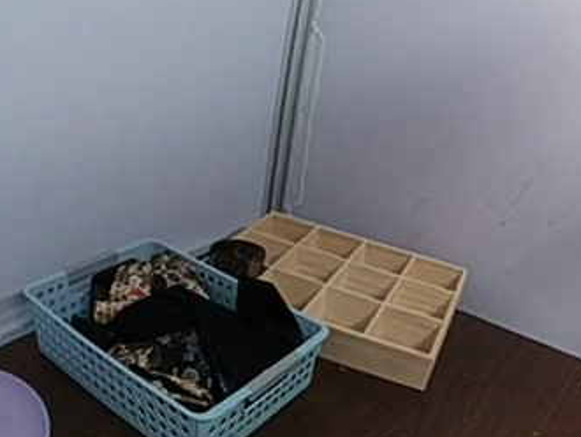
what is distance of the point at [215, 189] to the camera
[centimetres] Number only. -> 96.2
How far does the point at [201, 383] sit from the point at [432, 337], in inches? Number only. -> 12.0
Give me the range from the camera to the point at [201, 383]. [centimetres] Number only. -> 60.7
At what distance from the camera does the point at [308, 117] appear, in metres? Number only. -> 1.030
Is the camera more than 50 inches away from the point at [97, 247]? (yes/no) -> no
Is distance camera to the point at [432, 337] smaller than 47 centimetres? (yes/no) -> no
